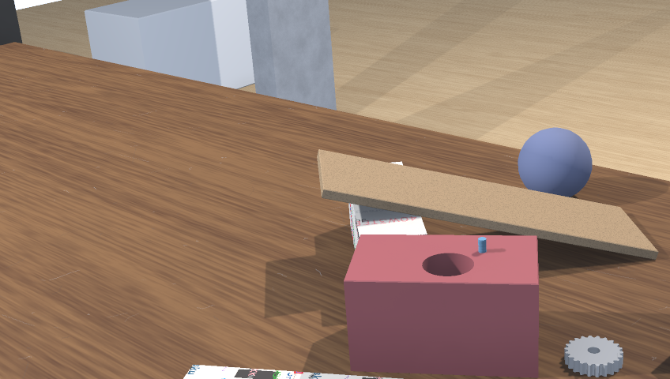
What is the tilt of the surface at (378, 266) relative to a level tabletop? 0°
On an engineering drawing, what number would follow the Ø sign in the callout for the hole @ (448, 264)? 2.9 cm
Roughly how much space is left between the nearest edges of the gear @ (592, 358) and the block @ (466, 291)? 1.5 cm
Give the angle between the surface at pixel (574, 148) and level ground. 49°
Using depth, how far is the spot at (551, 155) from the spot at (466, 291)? 24.0 cm
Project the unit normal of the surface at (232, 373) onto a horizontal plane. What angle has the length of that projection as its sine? 0°
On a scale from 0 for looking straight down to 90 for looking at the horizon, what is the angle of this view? 68°
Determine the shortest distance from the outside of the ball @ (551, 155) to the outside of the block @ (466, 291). 16.9 cm
